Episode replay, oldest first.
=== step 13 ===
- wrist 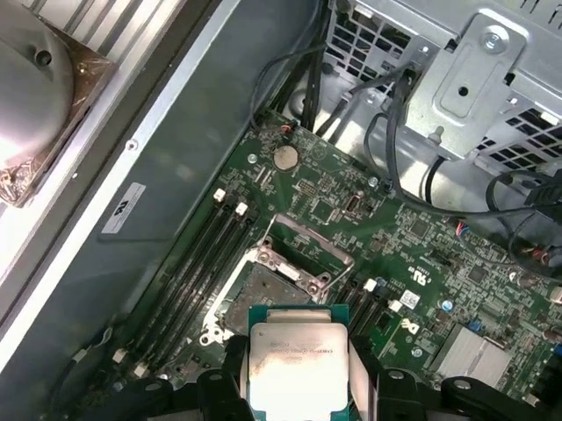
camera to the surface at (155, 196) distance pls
20.5 centimetres

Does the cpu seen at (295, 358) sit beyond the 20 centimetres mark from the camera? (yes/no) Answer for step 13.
no

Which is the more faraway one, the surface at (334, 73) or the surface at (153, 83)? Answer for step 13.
the surface at (334, 73)

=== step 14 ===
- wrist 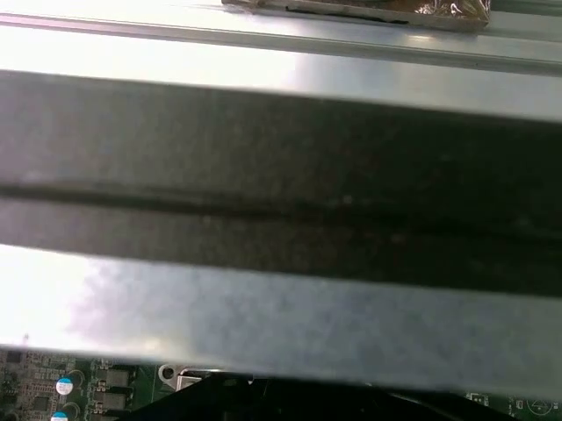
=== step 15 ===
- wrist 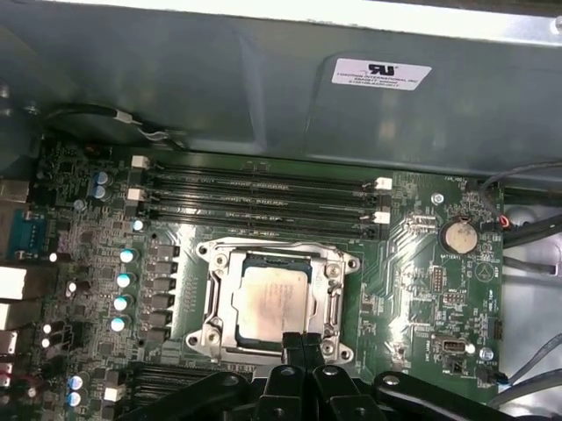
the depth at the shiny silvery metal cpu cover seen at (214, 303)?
21.1 centimetres

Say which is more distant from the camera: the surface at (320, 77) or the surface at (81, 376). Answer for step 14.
the surface at (320, 77)

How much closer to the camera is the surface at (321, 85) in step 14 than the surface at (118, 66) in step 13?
11.3 centimetres

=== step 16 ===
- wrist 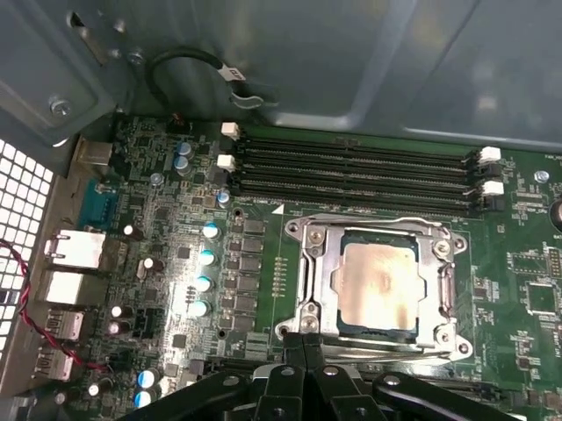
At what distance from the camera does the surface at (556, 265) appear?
19.3 centimetres

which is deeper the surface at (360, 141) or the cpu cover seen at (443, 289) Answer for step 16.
the surface at (360, 141)

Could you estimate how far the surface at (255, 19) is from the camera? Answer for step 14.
21.0 centimetres

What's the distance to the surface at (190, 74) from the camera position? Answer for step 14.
20.7 centimetres

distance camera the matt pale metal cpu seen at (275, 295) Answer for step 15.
20.9 centimetres

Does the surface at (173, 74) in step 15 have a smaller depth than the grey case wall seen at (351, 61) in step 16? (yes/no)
yes

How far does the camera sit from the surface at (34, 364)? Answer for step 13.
19.3 centimetres

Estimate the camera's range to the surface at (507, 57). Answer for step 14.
20.9 centimetres

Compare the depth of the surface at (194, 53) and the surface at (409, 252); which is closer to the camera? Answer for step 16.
the surface at (194, 53)

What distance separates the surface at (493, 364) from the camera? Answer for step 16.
17.9 centimetres

